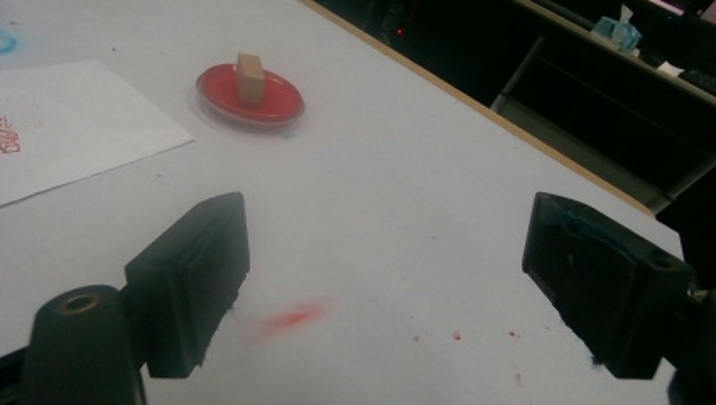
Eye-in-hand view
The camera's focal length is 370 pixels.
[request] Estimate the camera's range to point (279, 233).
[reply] 20.4 cm.
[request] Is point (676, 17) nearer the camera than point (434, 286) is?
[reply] No.
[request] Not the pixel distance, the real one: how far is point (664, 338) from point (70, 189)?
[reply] 22.7 cm.
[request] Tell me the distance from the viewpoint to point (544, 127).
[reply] 164.6 cm.
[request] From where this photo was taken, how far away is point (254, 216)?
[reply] 20.7 cm.
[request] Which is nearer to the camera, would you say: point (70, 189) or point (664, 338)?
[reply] Point (664, 338).
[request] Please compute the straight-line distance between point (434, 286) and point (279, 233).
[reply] 9.5 cm.
